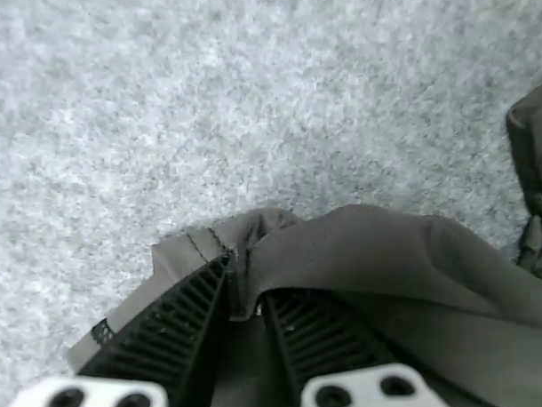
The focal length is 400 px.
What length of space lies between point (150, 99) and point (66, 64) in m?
0.027

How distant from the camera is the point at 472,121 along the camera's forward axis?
120mm

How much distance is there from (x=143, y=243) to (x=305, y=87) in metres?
0.072

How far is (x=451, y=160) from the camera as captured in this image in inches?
4.86

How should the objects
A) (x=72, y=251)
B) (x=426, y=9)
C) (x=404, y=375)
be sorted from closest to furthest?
(x=404, y=375) → (x=426, y=9) → (x=72, y=251)

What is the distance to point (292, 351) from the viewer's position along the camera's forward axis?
3.48 inches

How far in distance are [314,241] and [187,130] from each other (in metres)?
0.052

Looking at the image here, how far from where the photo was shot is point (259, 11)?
0.372 ft

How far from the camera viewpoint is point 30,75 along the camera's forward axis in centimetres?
12.0

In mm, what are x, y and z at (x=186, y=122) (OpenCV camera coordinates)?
(-26, -25, 123)

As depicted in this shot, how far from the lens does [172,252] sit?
0.428 ft

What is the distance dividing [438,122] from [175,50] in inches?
3.16

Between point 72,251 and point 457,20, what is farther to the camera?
point 72,251

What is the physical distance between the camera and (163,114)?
0.401 ft

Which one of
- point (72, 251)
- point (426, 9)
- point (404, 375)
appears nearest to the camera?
point (404, 375)

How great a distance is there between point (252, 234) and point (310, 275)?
0.070ft

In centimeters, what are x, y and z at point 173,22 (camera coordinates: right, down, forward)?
(-2.8, -5.2, 11.5)

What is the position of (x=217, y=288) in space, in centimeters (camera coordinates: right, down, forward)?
(-1.5, 2.3, 11.1)

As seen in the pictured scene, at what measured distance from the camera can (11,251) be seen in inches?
5.38

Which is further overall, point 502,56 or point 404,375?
point 502,56

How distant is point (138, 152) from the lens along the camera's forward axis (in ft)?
0.412

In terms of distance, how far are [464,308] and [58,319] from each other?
0.134 meters

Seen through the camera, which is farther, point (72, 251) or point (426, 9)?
point (72, 251)
